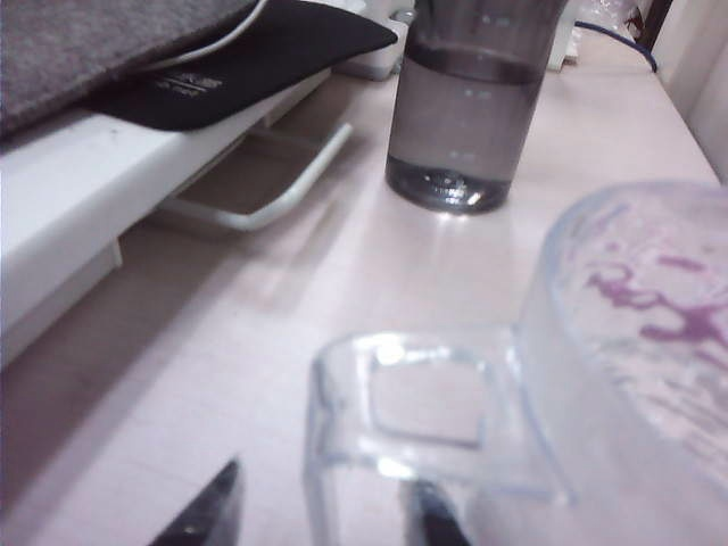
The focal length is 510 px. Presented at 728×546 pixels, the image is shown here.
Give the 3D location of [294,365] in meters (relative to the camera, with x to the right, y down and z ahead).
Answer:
(-0.027, 0.031, 0.176)

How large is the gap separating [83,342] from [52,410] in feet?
0.088

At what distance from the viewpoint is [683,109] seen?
52.7 centimetres

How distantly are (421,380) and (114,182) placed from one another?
113 millimetres

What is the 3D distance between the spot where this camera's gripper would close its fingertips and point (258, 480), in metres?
0.056

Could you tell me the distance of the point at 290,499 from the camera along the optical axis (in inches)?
5.49

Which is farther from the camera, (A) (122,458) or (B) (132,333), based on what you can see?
(B) (132,333)

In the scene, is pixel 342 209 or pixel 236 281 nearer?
pixel 236 281

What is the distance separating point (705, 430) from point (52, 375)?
21.2 cm

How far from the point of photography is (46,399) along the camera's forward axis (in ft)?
0.507

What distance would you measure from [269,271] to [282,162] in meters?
0.094

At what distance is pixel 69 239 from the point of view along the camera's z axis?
0.430 ft

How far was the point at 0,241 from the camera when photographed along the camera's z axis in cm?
11.8

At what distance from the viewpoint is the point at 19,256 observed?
118 millimetres

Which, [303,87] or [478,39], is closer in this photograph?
[478,39]

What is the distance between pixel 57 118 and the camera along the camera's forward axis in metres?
0.168

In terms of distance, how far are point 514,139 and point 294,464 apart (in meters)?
0.188

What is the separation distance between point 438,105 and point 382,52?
0.609ft

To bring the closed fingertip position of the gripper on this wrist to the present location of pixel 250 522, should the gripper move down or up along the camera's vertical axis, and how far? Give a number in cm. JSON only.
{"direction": "down", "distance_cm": 2.6}

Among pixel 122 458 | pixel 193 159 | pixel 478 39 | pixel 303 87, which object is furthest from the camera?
pixel 303 87

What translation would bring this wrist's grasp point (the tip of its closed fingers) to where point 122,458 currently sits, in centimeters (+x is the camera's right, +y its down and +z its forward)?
(-6.0, 1.3, 4.8)

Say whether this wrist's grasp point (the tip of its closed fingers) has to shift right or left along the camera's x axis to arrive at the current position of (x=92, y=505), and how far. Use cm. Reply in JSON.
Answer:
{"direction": "left", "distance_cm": 6.2}

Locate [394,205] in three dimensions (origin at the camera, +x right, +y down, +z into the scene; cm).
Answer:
(1.1, -3.6, 27.0)

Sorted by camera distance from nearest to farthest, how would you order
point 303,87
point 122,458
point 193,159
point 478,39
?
point 122,458 → point 193,159 → point 478,39 → point 303,87

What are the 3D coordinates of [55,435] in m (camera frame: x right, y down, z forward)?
(-0.090, 0.045, 0.146)

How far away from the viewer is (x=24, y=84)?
0.157 m

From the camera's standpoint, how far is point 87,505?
132 mm
